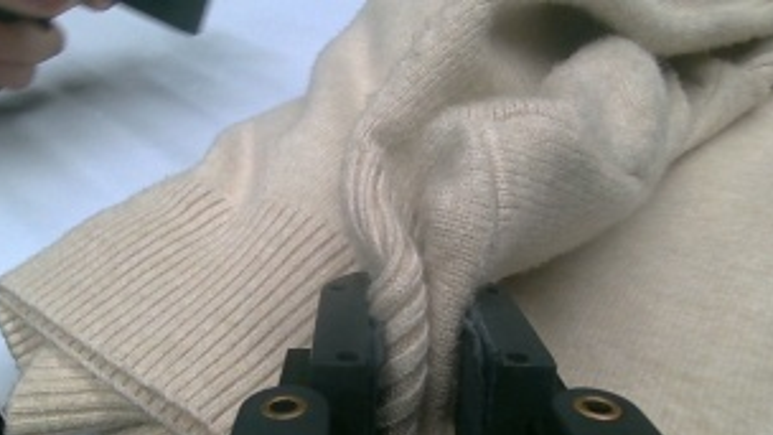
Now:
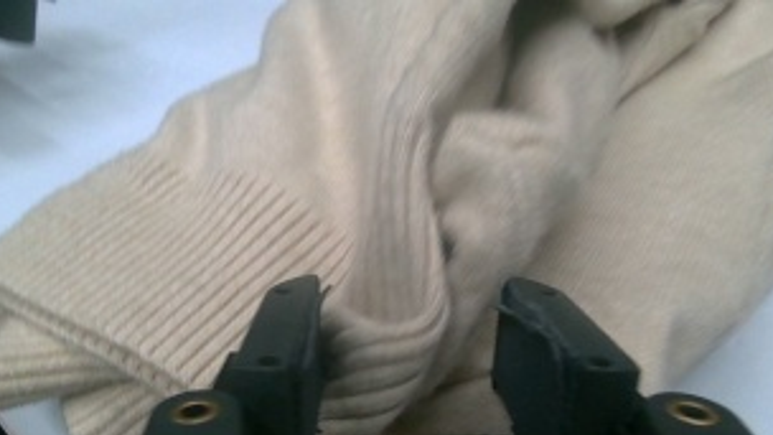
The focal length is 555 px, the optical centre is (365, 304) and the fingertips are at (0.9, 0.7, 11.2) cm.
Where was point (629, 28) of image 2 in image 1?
[691, 78]
